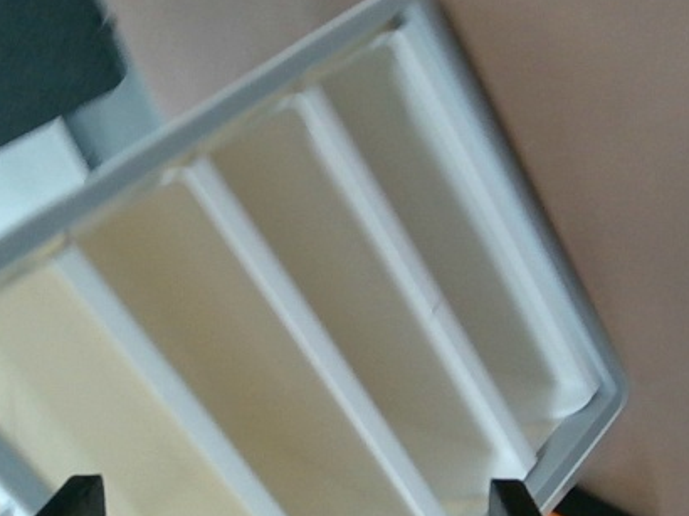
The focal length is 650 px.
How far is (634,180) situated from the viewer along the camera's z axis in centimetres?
31.7

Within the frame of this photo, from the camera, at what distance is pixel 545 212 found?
1.229ft

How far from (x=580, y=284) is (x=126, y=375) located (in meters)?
0.260

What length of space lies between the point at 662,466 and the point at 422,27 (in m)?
0.320

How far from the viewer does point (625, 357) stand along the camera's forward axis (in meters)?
0.392

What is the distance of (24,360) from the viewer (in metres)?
0.258

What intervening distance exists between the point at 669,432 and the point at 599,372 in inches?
2.35

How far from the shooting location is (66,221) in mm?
252

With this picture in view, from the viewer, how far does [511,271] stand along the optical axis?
15.47 inches

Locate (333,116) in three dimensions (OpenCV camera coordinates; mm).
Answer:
(-5, -69, 320)

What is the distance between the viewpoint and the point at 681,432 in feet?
1.293

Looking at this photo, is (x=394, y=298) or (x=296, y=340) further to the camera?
(x=394, y=298)

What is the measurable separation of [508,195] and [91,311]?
0.748 ft

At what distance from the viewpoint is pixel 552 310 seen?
1.268ft

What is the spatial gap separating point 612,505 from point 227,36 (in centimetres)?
47.9

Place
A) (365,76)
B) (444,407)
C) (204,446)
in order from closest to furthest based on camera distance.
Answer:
(204,446)
(365,76)
(444,407)

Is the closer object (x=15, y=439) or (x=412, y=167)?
(x=15, y=439)

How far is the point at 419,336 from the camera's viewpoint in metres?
0.369

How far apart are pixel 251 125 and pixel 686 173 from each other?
7.85 inches

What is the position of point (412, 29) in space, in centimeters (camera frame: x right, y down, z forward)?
(3.5, -11.8, 33.8)

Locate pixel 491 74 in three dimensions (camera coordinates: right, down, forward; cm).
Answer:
(7.8, -9.7, 34.7)

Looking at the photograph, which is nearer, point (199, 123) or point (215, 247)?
point (199, 123)

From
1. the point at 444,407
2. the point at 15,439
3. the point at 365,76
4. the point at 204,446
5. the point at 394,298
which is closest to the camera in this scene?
the point at 15,439
